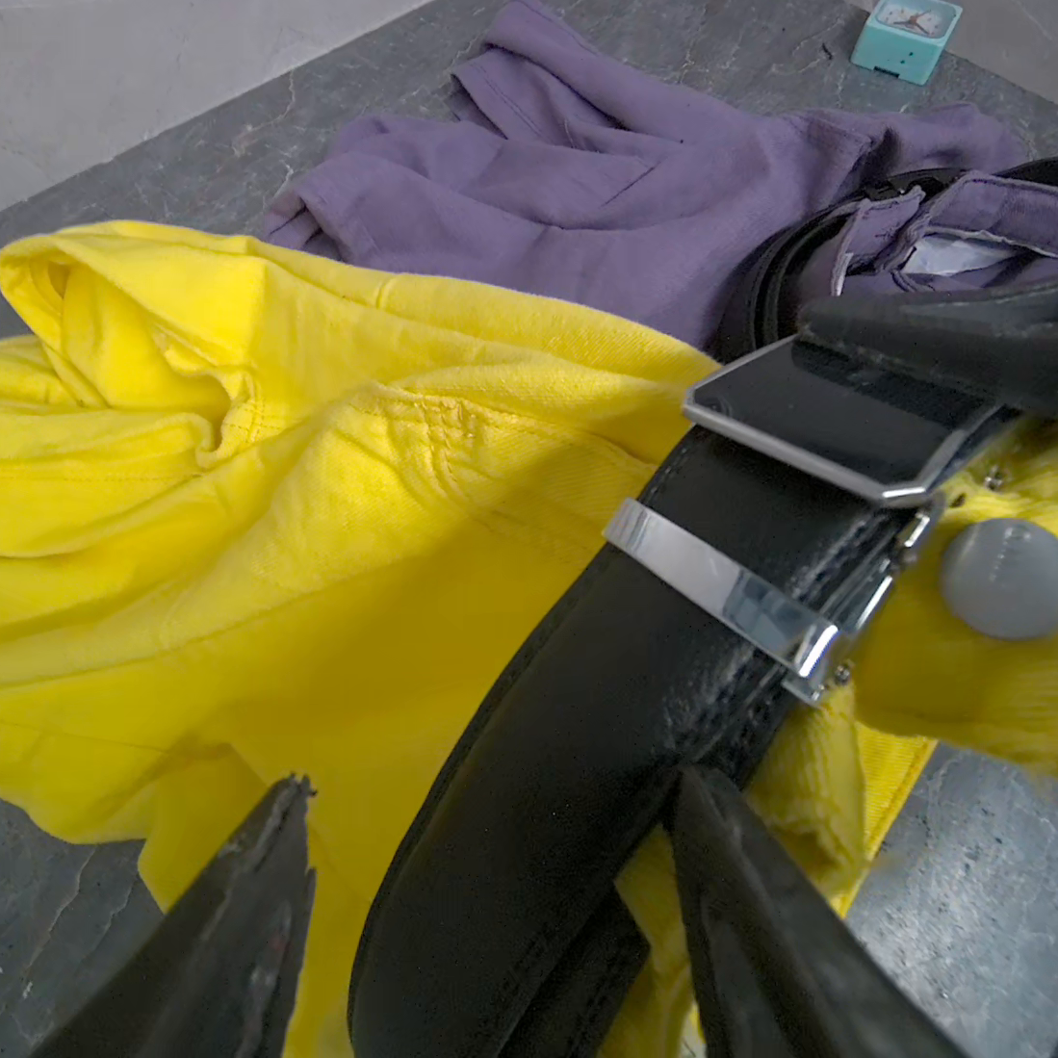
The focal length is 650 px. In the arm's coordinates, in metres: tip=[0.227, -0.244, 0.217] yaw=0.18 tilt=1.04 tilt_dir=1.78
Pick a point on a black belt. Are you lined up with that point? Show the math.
Black belt: pixel (569, 704)
Spot straight below the gripper: (494, 821)
Offset right in the picture ≈ 0.012 m
Offset up in the picture ≈ 0.015 m
Picture right, in the arm's axes = (cos(yaw), sin(yaw)) = (cos(0.18), sin(0.18)) = (0.984, 0.179)
Picture up, in the arm's axes = (-sin(yaw), cos(yaw)) = (-0.179, 0.984)
Move = offset right * picture right + offset up * picture up = 0.012 * (0.984, 0.179) + 0.015 * (-0.179, 0.984) = (0.009, 0.017) m
Target = tip + move = (0.227, -0.244) + (0.009, 0.017) = (0.236, -0.227) m
Distance to move = sqrt(0.009^2 + 0.017^2) = 0.019 m
Lined up (within 0.02 m)? 0.019 < 0.02, so yes
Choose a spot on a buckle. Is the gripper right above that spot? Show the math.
Buckle: pixel (828, 425)
Spot straight below the gripper: (494, 821)
Offset right in the picture ≈ 0.054 m
Offset up in the picture ≈ 0.049 m
Picture right, in the arm's axes = (cos(yaw), sin(yaw)) = (cos(0.18), sin(0.18)) = (0.984, 0.179)
Picture up, in the arm's axes = (-sin(yaw), cos(yaw)) = (-0.179, 0.984)
Move = offset right * picture right + offset up * picture up = 0.054 * (0.984, 0.179) + 0.049 * (-0.179, 0.984) = (0.044, 0.058) m
Target = tip + move = (0.227, -0.244) + (0.044, 0.058) = (0.271, -0.186) m
Distance to move = sqrt(0.044^2 + 0.058^2) = 0.073 m
Lined up (within 0.02 m)? 0.073 >= 0.02, so no
